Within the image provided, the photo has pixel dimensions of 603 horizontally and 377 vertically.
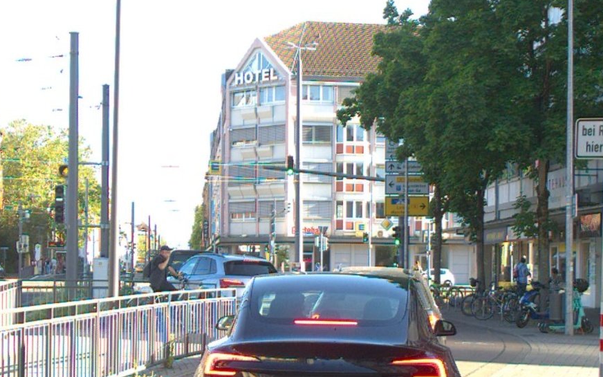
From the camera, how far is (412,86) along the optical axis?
3520cm

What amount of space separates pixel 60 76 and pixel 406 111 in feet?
36.7

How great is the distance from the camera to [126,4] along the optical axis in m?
13.1

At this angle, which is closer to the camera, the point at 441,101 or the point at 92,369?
the point at 92,369

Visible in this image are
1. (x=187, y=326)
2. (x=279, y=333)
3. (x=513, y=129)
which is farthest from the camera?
(x=513, y=129)

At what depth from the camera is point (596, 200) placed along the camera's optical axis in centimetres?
3935

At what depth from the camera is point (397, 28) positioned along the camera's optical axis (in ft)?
128

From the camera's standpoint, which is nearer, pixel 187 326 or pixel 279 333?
pixel 279 333

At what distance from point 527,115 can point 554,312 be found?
5618 millimetres

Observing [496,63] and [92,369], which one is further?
[496,63]

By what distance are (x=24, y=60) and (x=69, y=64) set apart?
136cm

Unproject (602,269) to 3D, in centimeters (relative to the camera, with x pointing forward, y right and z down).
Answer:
(3875, 1034, 267)

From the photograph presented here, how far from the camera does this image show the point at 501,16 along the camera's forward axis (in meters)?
28.2

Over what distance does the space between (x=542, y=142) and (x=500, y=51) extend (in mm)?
3694

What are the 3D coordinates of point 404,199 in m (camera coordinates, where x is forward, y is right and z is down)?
(49.47, 4.50, 0.48)

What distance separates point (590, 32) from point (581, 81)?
1.71 metres

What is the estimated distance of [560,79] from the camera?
28.2 metres

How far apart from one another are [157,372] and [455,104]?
1627 centimetres

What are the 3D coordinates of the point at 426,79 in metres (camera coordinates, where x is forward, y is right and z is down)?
(30.98, 3.41, -2.81)

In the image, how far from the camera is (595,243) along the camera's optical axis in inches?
1534

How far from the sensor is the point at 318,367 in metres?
6.80

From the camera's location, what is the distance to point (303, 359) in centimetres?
684

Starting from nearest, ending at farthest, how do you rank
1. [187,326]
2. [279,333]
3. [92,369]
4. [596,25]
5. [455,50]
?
[279,333] < [92,369] < [187,326] < [596,25] < [455,50]
